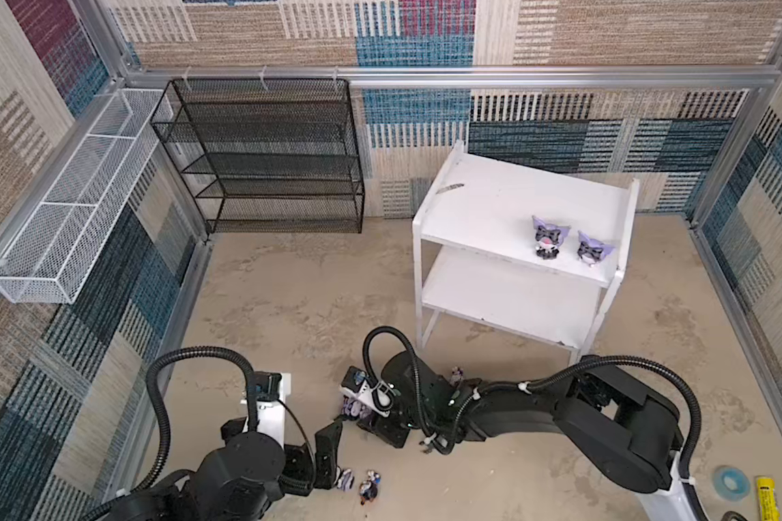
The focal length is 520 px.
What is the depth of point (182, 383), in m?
0.98
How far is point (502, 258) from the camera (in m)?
0.73
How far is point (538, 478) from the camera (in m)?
0.86
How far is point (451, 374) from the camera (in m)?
0.95
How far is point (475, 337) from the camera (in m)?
1.03
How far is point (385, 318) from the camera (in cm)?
106.5
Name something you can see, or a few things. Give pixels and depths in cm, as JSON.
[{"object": "purple hood Kuromi figure", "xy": [589, 251], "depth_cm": 68.0}, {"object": "black wire mesh shelf", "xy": [259, 164], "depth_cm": 114.0}]
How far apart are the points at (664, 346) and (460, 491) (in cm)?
49.4
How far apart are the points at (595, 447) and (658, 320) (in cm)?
60.8
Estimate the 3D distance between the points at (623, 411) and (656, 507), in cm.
12.8
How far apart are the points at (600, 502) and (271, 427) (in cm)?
55.2
